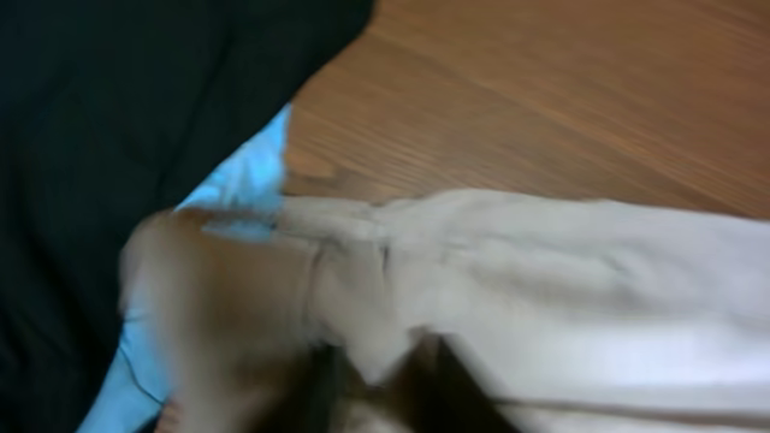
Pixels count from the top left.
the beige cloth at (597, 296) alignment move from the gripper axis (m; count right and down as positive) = [0.121, 0.066]
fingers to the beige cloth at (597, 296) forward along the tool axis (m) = 0.110
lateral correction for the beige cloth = right
